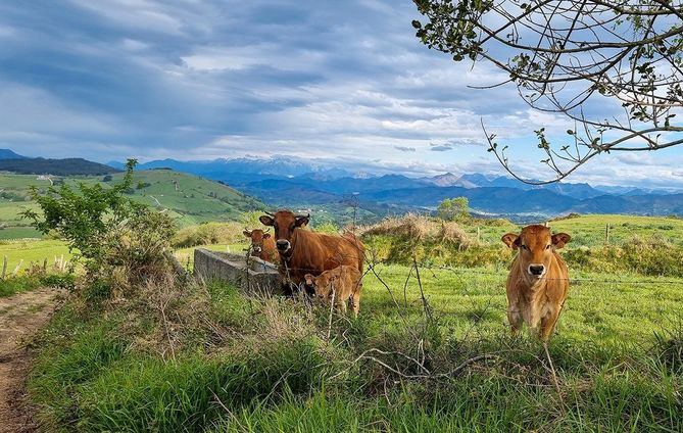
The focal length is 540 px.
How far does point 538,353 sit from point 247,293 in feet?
19.9

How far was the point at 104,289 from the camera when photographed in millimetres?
10727

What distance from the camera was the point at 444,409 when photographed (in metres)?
4.25

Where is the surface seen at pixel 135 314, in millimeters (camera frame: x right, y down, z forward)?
(-3209, 1517, 8469)

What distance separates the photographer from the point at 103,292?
35.0ft

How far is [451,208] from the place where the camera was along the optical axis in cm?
6769

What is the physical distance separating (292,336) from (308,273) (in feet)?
16.6

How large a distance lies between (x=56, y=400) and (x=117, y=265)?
481 cm

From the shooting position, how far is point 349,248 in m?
11.7

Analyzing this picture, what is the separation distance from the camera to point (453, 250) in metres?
28.3

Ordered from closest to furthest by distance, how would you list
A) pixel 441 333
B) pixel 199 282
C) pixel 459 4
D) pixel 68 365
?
pixel 459 4 → pixel 441 333 → pixel 68 365 → pixel 199 282

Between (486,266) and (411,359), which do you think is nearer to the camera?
(411,359)

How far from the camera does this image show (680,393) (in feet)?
12.5

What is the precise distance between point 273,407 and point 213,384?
77cm

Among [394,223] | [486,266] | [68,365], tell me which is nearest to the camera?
[68,365]

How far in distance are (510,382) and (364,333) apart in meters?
2.14

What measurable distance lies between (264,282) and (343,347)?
4.90 m

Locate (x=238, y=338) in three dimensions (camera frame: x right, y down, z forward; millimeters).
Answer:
(-1233, 1459, 6508)

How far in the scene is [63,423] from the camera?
5.84 m

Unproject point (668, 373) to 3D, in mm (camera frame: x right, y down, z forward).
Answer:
(2762, 1325, 4602)

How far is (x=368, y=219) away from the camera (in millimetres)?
9516

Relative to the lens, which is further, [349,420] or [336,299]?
[336,299]
